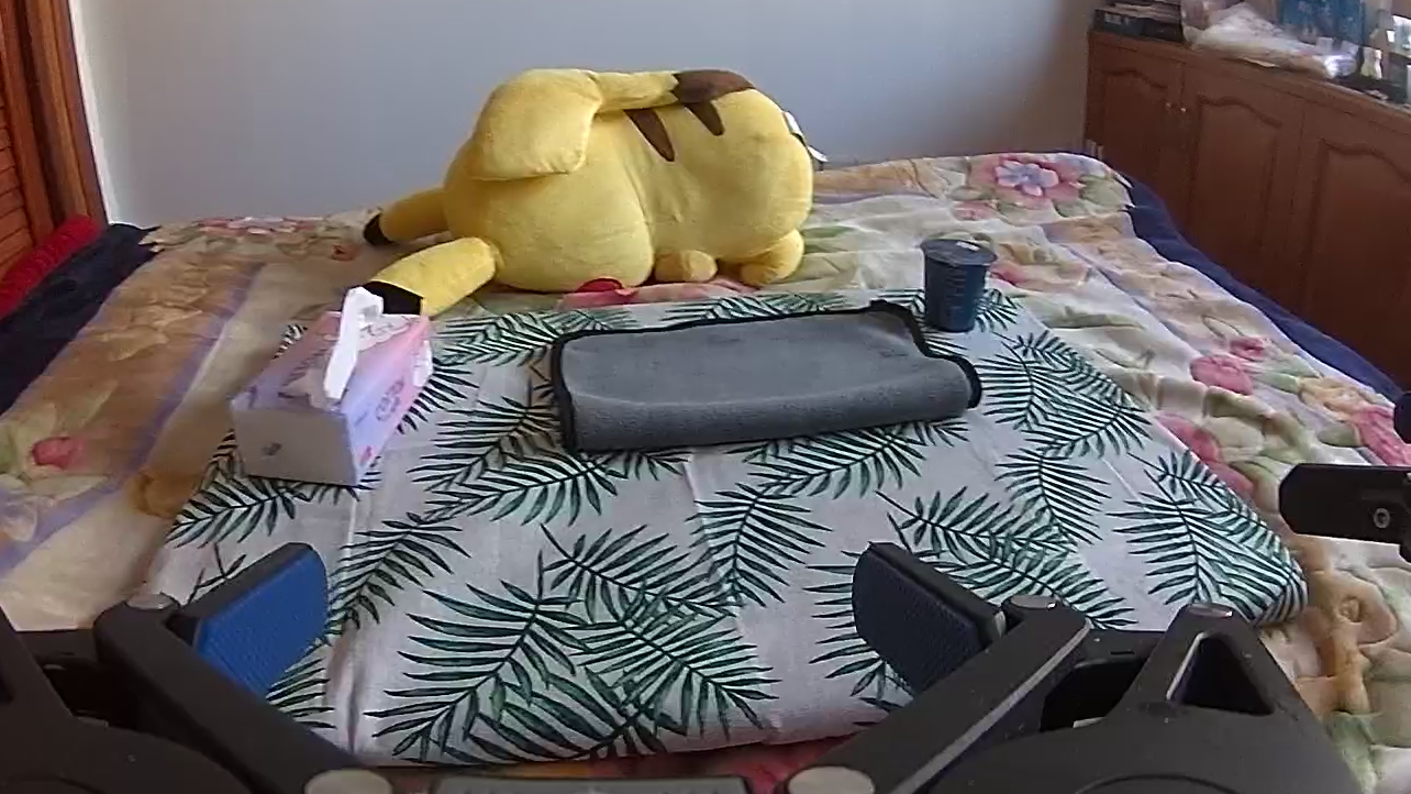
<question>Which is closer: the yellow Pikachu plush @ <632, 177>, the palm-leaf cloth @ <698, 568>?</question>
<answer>Of the yellow Pikachu plush @ <632, 177> and the palm-leaf cloth @ <698, 568>, the shallower in depth is the palm-leaf cloth.</answer>
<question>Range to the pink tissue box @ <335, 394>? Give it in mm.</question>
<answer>The pink tissue box @ <335, 394> lies at roughly 457 mm from the camera.</answer>
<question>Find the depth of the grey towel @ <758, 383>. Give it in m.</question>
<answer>The camera sees the grey towel @ <758, 383> at a depth of 0.551 m.</answer>
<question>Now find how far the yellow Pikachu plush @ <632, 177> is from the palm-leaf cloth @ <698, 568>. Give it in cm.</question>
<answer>The palm-leaf cloth @ <698, 568> and the yellow Pikachu plush @ <632, 177> sit about 46.8 cm from each other.</answer>
